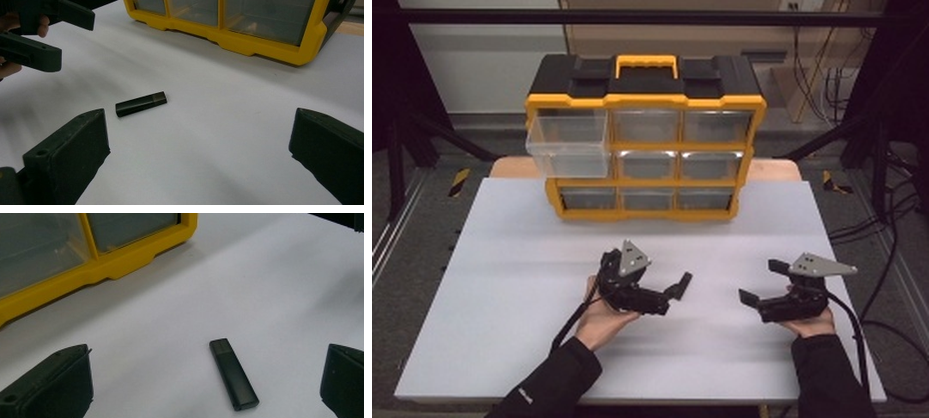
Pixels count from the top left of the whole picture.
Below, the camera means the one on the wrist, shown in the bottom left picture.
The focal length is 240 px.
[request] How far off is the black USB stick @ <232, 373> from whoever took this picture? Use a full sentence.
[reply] The distance between the lens and the black USB stick @ <232, 373> is 0.177m.
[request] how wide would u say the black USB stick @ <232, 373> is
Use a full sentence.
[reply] In reality, the black USB stick @ <232, 373> is 0.017m wide.
